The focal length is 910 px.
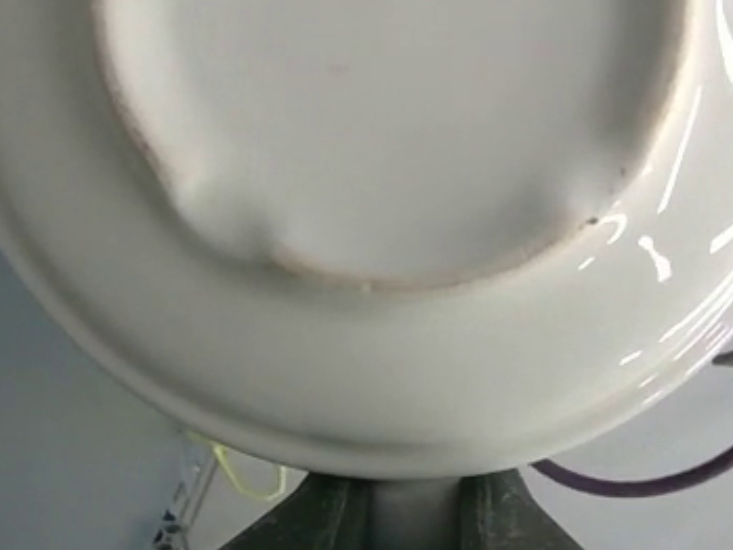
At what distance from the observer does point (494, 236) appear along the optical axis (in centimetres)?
9.3

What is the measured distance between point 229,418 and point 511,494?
34 mm

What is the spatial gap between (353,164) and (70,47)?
0.03 metres

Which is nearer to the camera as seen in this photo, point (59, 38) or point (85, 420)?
point (59, 38)

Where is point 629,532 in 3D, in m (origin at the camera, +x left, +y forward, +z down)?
(-0.368, 1.217, 0.360)

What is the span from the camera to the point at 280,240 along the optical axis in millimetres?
95

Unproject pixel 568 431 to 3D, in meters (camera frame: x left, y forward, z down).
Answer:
(-0.024, 0.105, 0.019)

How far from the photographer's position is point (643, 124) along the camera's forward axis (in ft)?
0.30

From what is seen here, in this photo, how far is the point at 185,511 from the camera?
0.86 meters

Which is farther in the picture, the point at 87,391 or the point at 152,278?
the point at 87,391

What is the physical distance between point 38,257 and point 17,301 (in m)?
0.49

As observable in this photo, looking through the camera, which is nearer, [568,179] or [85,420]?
[568,179]

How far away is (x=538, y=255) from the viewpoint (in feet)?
0.31

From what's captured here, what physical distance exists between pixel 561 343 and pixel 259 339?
1.31 inches

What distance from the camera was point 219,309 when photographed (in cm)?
10.1

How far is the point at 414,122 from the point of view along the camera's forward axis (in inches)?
3.65

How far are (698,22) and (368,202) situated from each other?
0.04 meters

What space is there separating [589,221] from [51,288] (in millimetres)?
60

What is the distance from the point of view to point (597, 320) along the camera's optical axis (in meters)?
0.10

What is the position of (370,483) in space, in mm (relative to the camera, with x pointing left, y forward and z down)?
(-1, 110, 25)

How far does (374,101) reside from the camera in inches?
3.67
